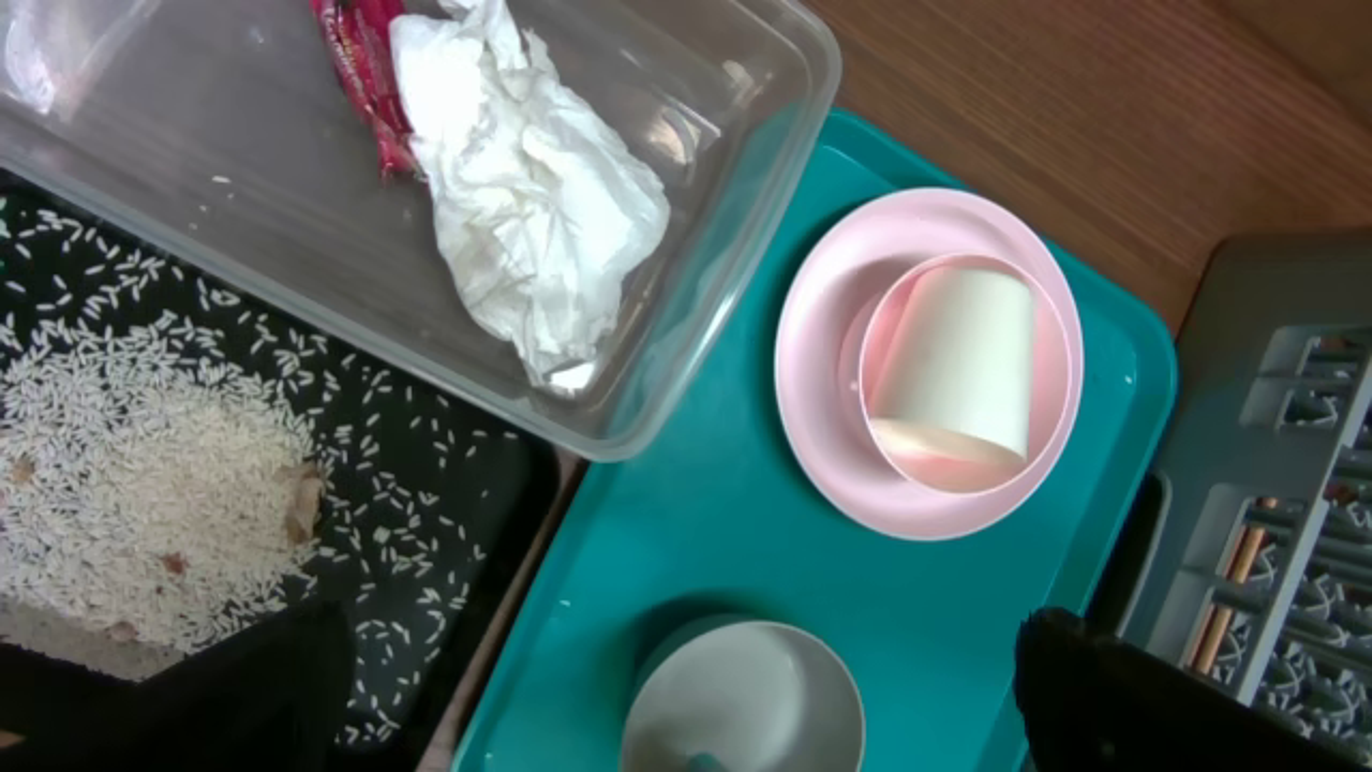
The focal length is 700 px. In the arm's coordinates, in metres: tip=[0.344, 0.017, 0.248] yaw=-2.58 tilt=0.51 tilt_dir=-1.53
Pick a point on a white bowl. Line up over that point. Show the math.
White bowl: at (751, 700)
Where the gripper would land: (547, 446)
Gap right in the picture ≈ 0.107 m
Gap up in the picture ≈ -0.138 m
Picture right, in the arm's axes = (cos(yaw), sin(yaw)) = (cos(-2.58), sin(-2.58)) = (-0.846, -0.533)
Picture up, in the arm's axes = (-sin(yaw), cos(yaw)) = (0.533, -0.846)
Move = gap right × picture right + gap up × picture up = 0.107 × (-0.846, -0.533) + (-0.138) × (0.533, -0.846) = (-0.164, 0.060) m
Target = tip + move = (0.344, 0.017) + (-0.164, 0.060) = (0.180, 0.077) m
Length of the move = √((-0.164)² + 0.060²) = 0.175 m
Already lined up (within 0.02 m)? 0.175 ≥ 0.02, so no
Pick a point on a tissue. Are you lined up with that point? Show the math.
Tissue: at (549, 202)
Where the gripper would land: (547, 446)
Gap right in the picture ≈ -0.002 m
Gap up in the picture ≈ 0.108 m
Picture right, in the arm's axes = (cos(yaw), sin(yaw)) = (cos(-2.58), sin(-2.58)) = (-0.846, -0.533)
Picture up, in the arm's axes = (-sin(yaw), cos(yaw)) = (0.533, -0.846)
Move = gap right × picture right + gap up × picture up = -0.002 × (-0.846, -0.533) + 0.108 × (0.533, -0.846) = (0.059, -0.090) m
Target = tip + move = (0.344, 0.017) + (0.059, -0.090) = (0.403, -0.073) m
Length of the move = √(0.059² + (-0.090)²) = 0.108 m
Lined up (within 0.02 m)? 0.108 ≥ 0.02, so no
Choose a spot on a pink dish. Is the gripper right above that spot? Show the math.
Pink dish: at (922, 224)
Where the gripper would land: (547, 446)
Gap right in the picture ≈ 0.199 m
Gap up in the picture ≈ 0.118 m
Picture right, in the arm's axes = (cos(yaw), sin(yaw)) = (cos(-2.58), sin(-2.58)) = (-0.846, -0.533)
Picture up, in the arm's axes = (-sin(yaw), cos(yaw)) = (0.533, -0.846)
Move = gap right × picture right + gap up × picture up = 0.199 × (-0.846, -0.533) + 0.118 × (0.533, -0.846) = (-0.105, -0.206) m
Target = tip + move = (0.344, 0.017) + (-0.105, -0.206) = (0.239, -0.189) m
Length of the move = √((-0.105)² + (-0.206)²) = 0.231 m
Lined up (within 0.02 m)? 0.231 ≥ 0.02, so no
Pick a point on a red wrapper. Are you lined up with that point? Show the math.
Red wrapper: at (350, 35)
Where the gripper would land: (547, 446)
Gap right in the picture ≈ -0.081 m
Gap up in the picture ≈ 0.168 m
Picture right, in the arm's axes = (cos(yaw), sin(yaw)) = (cos(-2.58), sin(-2.58)) = (-0.846, -0.533)
Picture up, in the arm's axes = (-sin(yaw), cos(yaw)) = (0.533, -0.846)
Move = gap right × picture right + gap up × picture up = -0.081 × (-0.846, -0.533) + 0.168 × (0.533, -0.846) = (0.158, -0.099) m
Target = tip + move = (0.344, 0.017) + (0.158, -0.099) = (0.502, -0.082) m
Length of the move = √(0.158² + (-0.099)²) = 0.186 m
Lined up (within 0.02 m)? 0.186 ≥ 0.02, so no
